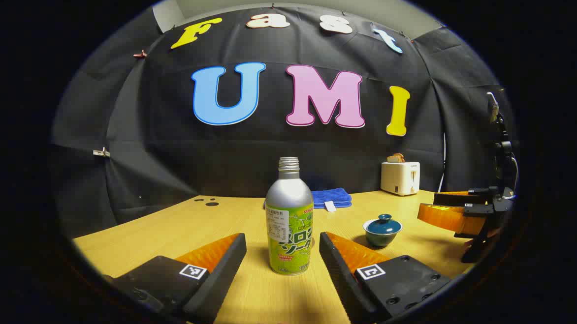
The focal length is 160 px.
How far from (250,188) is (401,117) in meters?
0.802

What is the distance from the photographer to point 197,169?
54.3 cm

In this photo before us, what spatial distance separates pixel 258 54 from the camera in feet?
1.631

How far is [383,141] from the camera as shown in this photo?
2.015 feet

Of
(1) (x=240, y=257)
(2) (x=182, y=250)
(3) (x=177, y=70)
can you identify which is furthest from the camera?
(3) (x=177, y=70)

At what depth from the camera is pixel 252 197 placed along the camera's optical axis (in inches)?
23.51

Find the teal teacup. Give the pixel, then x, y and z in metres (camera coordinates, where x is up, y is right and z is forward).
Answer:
(382, 231), at (-0.141, 0.170, 0.222)

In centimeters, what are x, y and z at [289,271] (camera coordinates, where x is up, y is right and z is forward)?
(-19.0, 0.3, 18.5)

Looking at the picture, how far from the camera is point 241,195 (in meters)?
0.590

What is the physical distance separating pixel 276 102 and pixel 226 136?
238mm

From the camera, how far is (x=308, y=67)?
0.534 metres

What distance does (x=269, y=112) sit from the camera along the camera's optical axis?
1.806 feet

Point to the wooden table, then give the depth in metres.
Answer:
(165, 228), 0.284 metres

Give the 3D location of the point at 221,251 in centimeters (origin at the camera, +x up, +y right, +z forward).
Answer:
(-8.2, -5.4, 10.0)

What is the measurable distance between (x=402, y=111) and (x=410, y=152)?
235mm

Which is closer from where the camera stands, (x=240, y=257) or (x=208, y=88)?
(x=240, y=257)

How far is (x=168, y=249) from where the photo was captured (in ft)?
0.668

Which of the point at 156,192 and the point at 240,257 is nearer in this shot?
the point at 240,257

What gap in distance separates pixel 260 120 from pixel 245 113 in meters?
0.061
